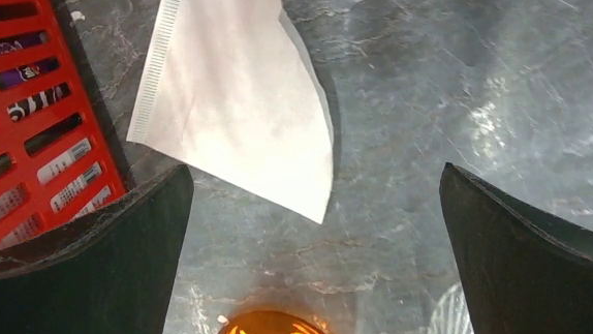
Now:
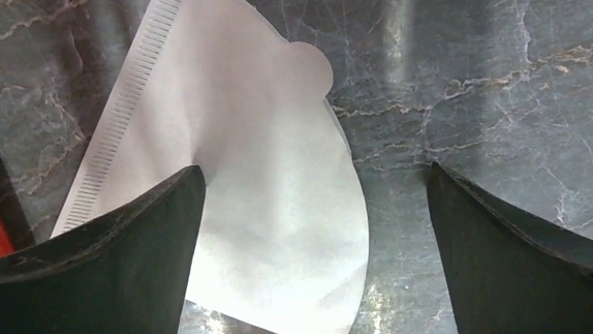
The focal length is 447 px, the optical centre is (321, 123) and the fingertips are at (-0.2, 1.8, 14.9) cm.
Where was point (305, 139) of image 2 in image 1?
[272, 50]
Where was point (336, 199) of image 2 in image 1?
[300, 97]
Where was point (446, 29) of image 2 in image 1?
out of view
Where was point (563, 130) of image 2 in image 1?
[450, 17]
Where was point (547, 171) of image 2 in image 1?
[446, 51]
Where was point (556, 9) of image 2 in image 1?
out of view
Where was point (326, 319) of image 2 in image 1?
[309, 187]
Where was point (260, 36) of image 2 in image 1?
out of view
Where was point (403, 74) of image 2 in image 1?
out of view
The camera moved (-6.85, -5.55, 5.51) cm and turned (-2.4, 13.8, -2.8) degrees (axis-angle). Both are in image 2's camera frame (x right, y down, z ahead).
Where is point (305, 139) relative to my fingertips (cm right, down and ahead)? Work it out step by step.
In image 1: (272, 50)
Lens distortion: small
Without the rotation = (272, 50) rotated by (2.4, -13.8, 2.8) degrees = (161, 21)
Parallax in x = 161 - 305 = -144 px
Pixels from centre = 161 - 321 = -160 px
Depth = (focal length × move right - pixels from centre × move ahead) / parallax = (447 × (-6.85) - (-160) × 5.51) / (-144) = (-3061.95 - (-881.6)) / (-144) = -2180.35 / (-144) = 15.1 cm
Right of the camera = (x - centre x) × depth / focal length = (305 - 321) × 15.1 / 447 = -0.5 cm
Down from the camera = (y - centre y) × depth / focal length = (139 - 123) × 15.1 / 447 = 0.5 cm
Offset = (right, down, depth) - fingertips = (-0.5, 0.5, 15.1) - (-0.2, 1.8, 14.9) = (-0.3, -1.3, 0.2) cm
Would closing now pinch that exact spot? maybe
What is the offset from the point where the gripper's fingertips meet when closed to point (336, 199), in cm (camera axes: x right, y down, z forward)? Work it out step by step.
In image 1: (300, 97)
Lens distortion: small
Without the rotation = (300, 97) rotated by (2.4, -13.8, 2.8) degrees = (190, 73)
Parallax in x = 190 - 336 = -146 px
Pixels from centre = 190 - 321 = -131 px
Depth = (focal length × move right - pixels from centre × move ahead) / parallax = (447 × (-6.85) - (-131) × 5.51) / (-146) = (-3061.95 - (-721.81)) / (-146) = -2340.14 / (-146) = 16.0 cm
Right of the camera = (x - centre x) × depth / focal length = (336 - 321) × 16.0 / 447 = 0.5 cm
Down from the camera = (y - centre y) × depth / focal length = (199 - 123) × 16.0 / 447 = 2.7 cm
Offset = (right, down, depth) - fingertips = (0.5, 2.7, 16.0) - (-0.2, 1.8, 14.9) = (0.7, 0.9, 1.1) cm
Would closing now pinch that exact spot? maybe
